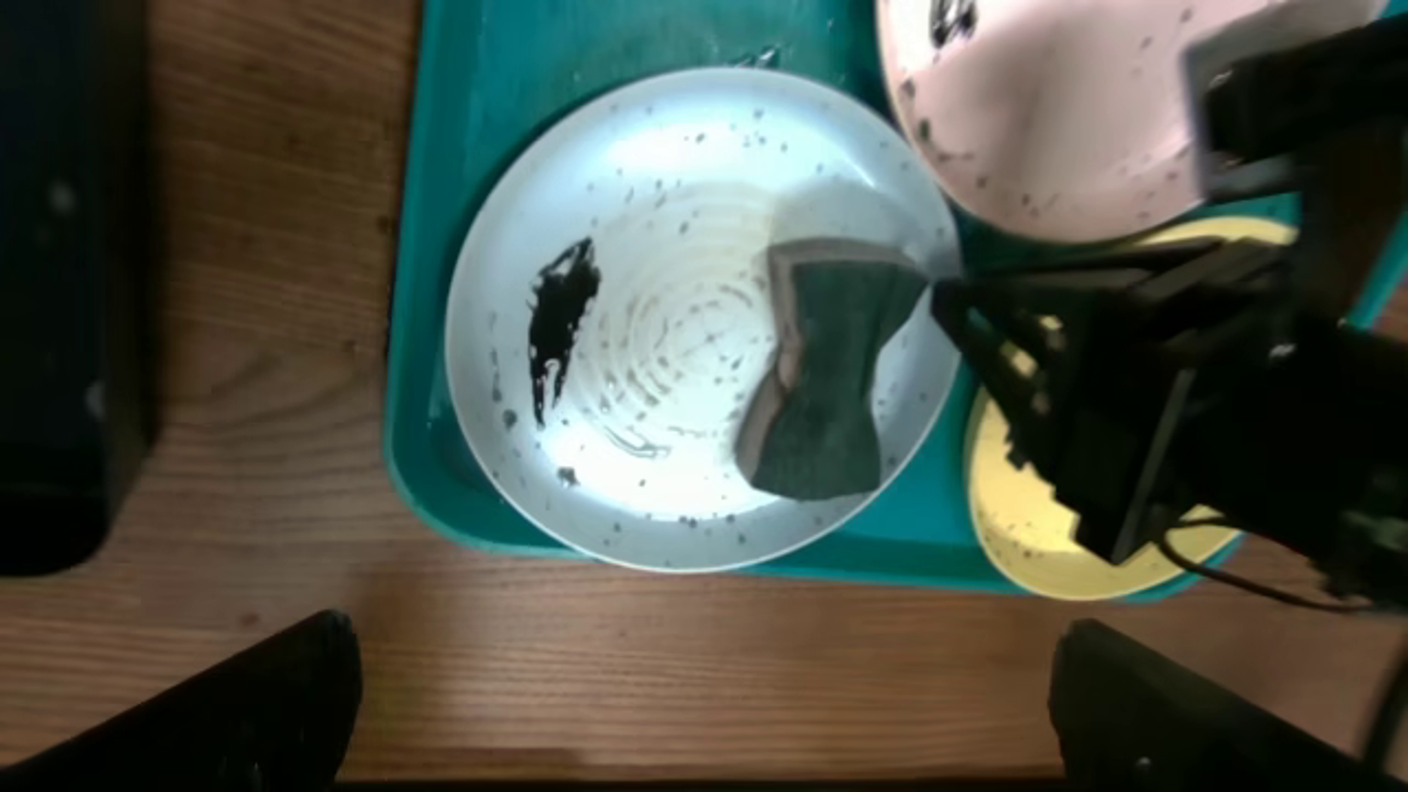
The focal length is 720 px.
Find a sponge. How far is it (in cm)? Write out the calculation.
Position in the image: (832, 361)
Edge pixels: (807, 499), (851, 239)
Span in pixels = sqrt((851 - 807)**2 + (499 - 239)**2) = 264 px
Actual span ~ 9.6 cm
Distance = focal length * actual span / span in pixels = 720 * 9.6 / 264 = 26.2 cm
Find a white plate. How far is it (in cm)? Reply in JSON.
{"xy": [1035, 111], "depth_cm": 25.8}
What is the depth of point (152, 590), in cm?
26.4
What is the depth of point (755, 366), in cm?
27.7
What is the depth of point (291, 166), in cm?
21.9
